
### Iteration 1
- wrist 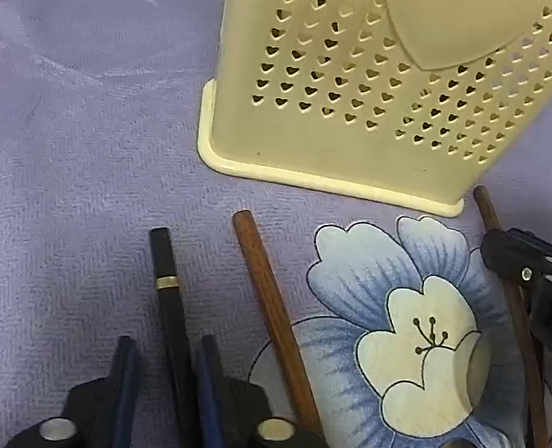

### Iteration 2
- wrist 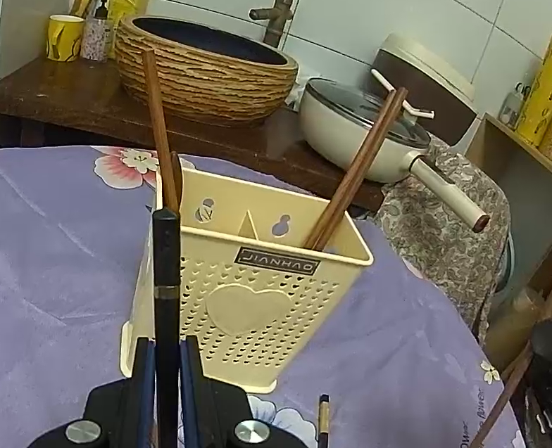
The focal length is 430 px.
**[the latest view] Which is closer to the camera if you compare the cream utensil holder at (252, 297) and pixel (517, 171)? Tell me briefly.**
The cream utensil holder at (252, 297) is closer.

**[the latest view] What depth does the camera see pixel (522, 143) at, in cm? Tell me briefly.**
It's about 111.1 cm away.

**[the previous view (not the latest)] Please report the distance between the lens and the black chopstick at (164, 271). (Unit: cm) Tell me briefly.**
About 13.6 cm from the camera.

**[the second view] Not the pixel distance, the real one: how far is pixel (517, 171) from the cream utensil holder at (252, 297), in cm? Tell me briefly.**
They're about 139.0 cm apart.

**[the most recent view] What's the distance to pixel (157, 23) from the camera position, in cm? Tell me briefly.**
89.8 cm or so.

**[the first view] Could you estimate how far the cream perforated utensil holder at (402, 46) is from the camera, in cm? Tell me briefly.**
Depth: 12.8 cm.

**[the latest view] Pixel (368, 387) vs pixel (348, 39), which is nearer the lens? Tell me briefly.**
That would be pixel (368, 387).

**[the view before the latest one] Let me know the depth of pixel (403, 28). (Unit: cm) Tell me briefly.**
Approximately 12.2 cm.

